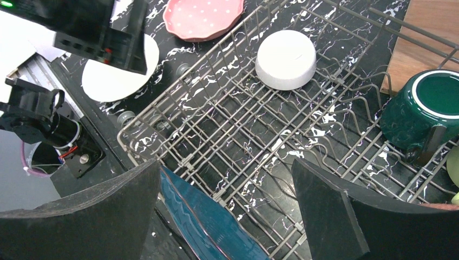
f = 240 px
Left/right direction to push the teal mug to the white bowl at (286, 56): left.
Vertical direction of the teal mug from the white bowl at (286, 56) in the frame: down
